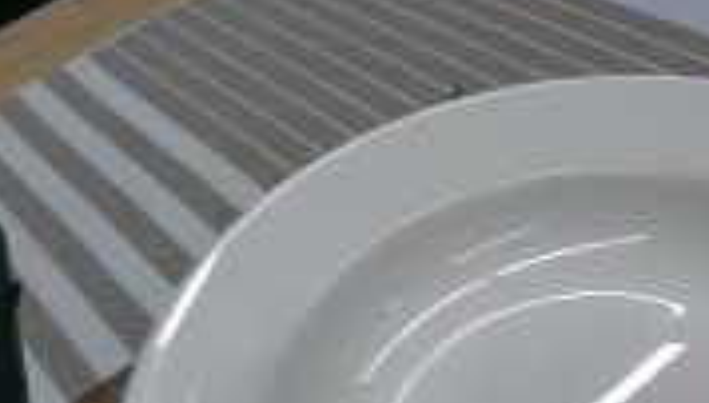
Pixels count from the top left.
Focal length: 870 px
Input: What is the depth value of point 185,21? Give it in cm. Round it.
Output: about 37 centimetres
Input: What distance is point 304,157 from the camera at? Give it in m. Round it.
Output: about 0.29 metres
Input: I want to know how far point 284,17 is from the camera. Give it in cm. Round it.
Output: about 36 centimetres
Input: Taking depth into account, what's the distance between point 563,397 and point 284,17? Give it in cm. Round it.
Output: about 22 centimetres
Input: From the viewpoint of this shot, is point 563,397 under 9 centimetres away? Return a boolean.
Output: false
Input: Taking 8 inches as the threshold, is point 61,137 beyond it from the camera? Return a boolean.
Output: true
